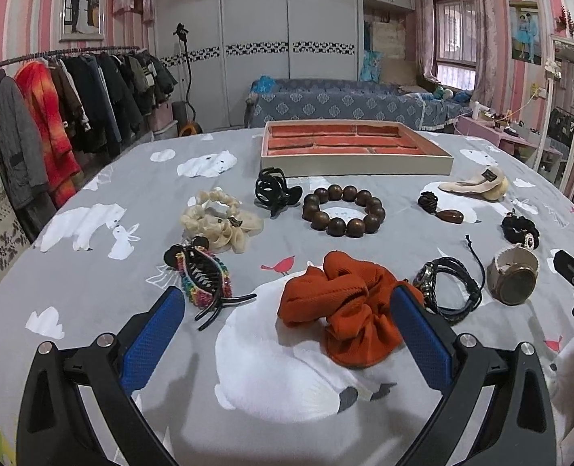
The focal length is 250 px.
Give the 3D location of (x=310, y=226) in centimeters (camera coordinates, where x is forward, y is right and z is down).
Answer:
(27.0, 2.5, -0.7)

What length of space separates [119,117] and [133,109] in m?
0.146

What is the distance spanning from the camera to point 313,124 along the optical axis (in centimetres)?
54.0

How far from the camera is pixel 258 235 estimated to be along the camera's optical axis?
10.26 inches

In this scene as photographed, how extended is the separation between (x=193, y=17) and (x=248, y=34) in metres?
0.878

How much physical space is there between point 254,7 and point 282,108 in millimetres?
2436

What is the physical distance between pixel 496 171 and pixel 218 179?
1.476ft

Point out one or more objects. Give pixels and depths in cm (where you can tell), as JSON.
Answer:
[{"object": "wooden bead bracelet", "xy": [343, 212]}, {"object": "cream scrunchie", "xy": [220, 219], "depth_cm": 25.8}, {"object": "orange scrunchie", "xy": [343, 307], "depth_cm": 13.7}, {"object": "brown pendant", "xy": [451, 216], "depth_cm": 26.3}, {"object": "bed", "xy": [95, 284], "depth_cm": 19.8}, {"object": "braided black bracelet", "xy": [448, 288]}]

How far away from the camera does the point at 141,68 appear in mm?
1591

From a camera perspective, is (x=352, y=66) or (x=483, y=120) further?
(x=352, y=66)

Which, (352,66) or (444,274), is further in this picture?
(352,66)

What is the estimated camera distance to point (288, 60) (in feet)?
9.542

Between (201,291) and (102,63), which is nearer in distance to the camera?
(201,291)

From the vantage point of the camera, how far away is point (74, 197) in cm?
33.7

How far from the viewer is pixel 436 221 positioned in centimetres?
26.5

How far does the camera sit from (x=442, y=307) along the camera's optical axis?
0.168 m

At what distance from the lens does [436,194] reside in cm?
31.8

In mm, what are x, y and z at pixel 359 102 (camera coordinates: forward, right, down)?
(1528, 515, -906)
